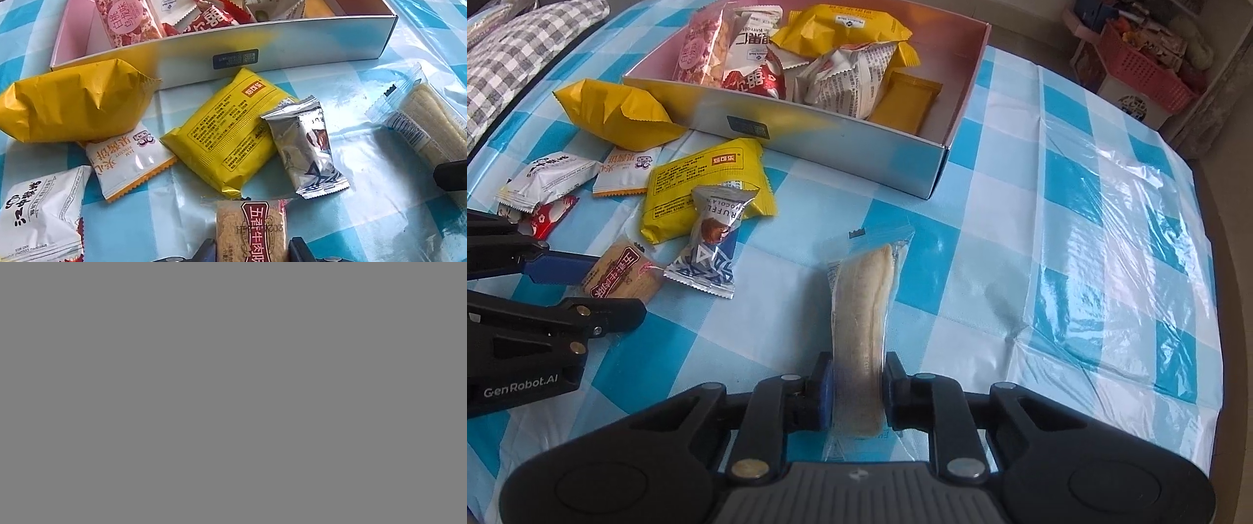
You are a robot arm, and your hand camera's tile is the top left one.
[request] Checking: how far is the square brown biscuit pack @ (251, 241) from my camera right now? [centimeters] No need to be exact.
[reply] 14
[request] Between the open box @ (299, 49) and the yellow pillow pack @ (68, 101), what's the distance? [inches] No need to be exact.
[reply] 6
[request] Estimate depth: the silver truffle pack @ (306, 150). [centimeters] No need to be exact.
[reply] 18
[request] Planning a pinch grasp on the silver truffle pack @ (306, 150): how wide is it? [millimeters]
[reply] 30
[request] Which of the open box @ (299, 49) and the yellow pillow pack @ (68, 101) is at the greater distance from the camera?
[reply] open box
